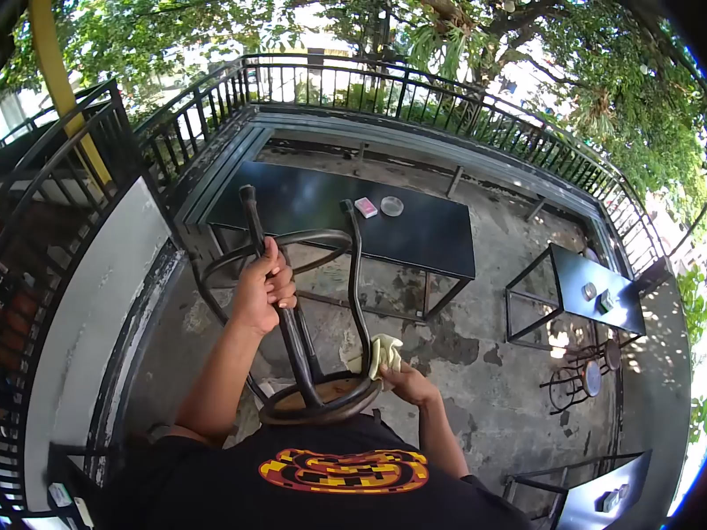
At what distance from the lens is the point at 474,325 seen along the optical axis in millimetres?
1693

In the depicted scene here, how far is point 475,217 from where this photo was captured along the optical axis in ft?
7.358

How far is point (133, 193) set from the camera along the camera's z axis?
97.3cm

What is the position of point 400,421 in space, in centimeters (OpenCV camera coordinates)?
(28.0, 87.7, 133.7)

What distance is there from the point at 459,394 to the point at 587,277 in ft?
3.849

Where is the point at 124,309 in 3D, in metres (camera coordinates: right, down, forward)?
(-1.257, 0.240, 1.092)

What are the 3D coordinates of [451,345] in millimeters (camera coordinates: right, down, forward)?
(628, 508, 1605)

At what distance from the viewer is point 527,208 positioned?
2.503 metres

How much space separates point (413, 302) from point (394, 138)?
4.799ft

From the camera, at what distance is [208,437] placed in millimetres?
326

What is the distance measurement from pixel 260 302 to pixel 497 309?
6.225 ft

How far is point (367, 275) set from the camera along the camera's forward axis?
1.827 meters

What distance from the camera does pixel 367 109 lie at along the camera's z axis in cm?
215.1

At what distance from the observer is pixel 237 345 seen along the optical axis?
341mm

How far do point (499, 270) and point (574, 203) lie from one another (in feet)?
3.918

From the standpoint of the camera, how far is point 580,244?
7.222ft

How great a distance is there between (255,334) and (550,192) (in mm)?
2669

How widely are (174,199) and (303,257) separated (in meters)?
0.946
